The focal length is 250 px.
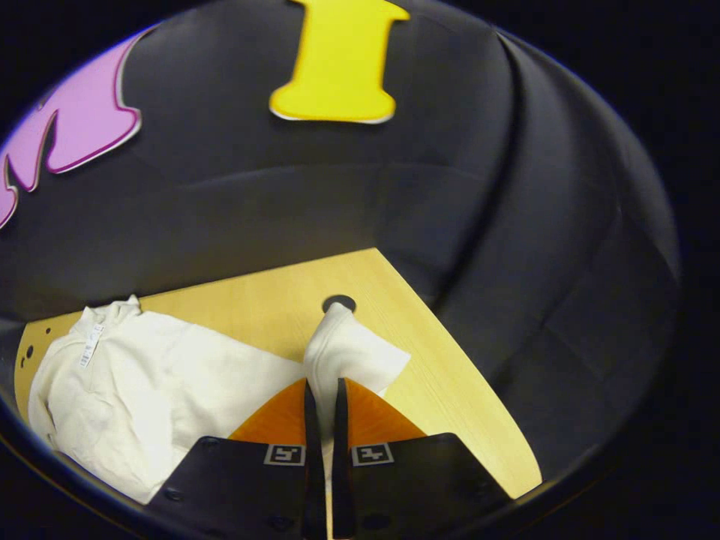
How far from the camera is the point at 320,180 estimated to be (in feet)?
1.08

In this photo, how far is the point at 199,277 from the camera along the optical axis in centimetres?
37.1

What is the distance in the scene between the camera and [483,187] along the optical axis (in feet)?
1.46

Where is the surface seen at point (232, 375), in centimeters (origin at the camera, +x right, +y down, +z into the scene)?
(-16.3, 16.0, 25.6)

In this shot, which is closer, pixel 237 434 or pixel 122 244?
pixel 237 434

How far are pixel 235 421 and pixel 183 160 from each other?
0.37m

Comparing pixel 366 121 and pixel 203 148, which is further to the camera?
pixel 366 121

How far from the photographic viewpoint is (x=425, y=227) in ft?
1.61

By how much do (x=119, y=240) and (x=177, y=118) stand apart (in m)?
0.23

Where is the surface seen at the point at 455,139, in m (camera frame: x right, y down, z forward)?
(0.189, -0.270, 0.358)

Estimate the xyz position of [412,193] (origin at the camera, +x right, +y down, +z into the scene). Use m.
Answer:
(0.104, -0.163, 0.428)

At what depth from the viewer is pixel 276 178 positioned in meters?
0.29

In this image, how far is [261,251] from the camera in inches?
15.44

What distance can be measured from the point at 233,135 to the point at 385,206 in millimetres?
293

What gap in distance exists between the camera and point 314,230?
1.339 ft

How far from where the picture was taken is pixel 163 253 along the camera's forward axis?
0.29 meters

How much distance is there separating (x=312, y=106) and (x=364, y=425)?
346 millimetres

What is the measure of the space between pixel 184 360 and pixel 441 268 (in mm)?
559

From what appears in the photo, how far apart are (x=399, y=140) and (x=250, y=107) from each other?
22.5 cm

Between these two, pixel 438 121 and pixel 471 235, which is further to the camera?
pixel 471 235

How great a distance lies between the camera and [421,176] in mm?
403

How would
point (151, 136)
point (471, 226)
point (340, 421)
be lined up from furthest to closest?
point (471, 226) > point (151, 136) > point (340, 421)

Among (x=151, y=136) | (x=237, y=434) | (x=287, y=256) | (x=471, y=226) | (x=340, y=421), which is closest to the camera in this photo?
(x=237, y=434)
